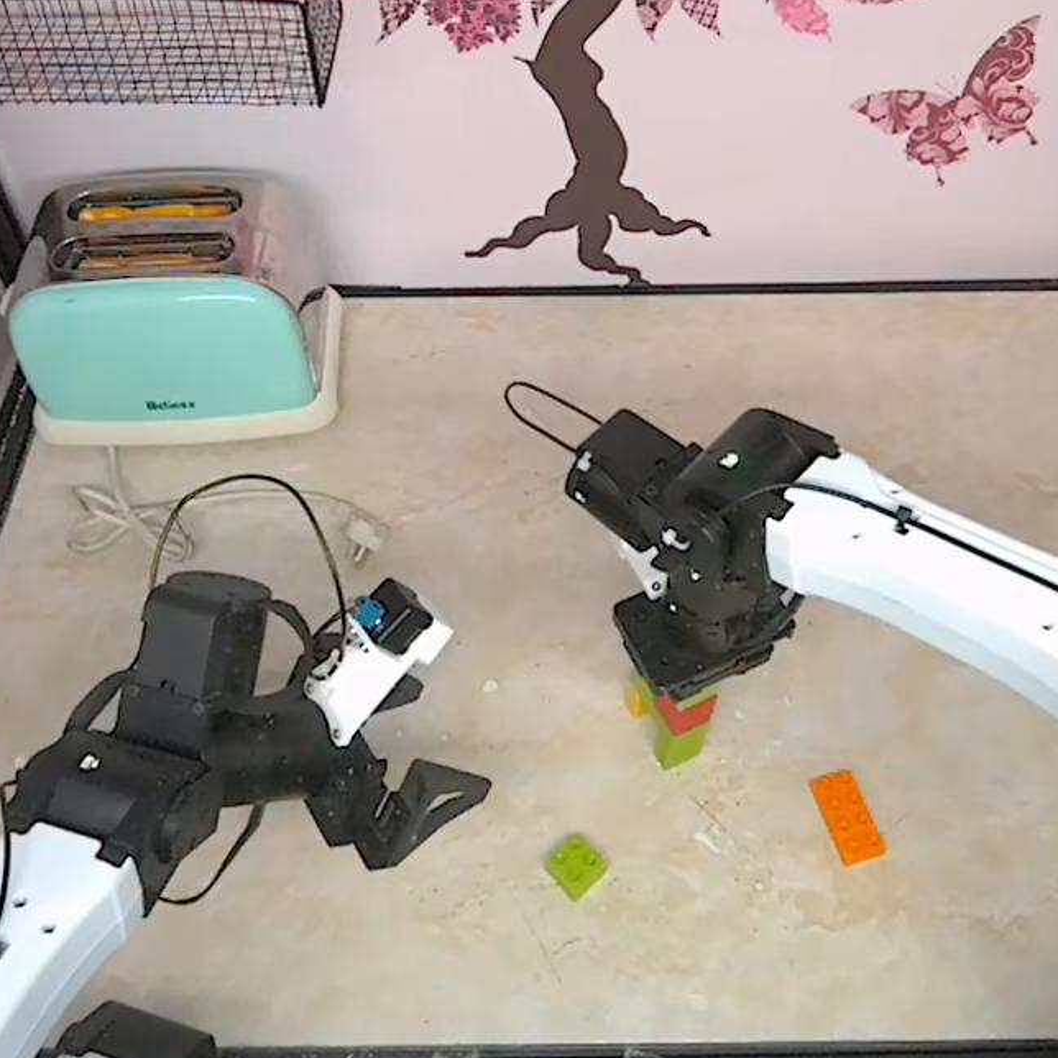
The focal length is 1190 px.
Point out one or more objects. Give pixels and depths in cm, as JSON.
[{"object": "orange lego brick", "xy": [855, 830], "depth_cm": 87.8}, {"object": "green lego brick", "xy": [577, 866], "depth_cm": 85.3}, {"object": "long green lego brick", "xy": [679, 753], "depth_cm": 90.4}, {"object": "mint green toaster", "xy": [178, 291], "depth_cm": 101.0}]
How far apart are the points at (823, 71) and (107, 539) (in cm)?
76.7
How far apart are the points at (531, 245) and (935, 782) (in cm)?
64.0
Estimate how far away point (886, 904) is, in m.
0.850
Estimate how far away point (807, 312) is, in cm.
122.3
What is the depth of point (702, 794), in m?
0.900
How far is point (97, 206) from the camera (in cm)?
105.7
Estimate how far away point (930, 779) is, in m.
0.908
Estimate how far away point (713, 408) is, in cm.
115.2
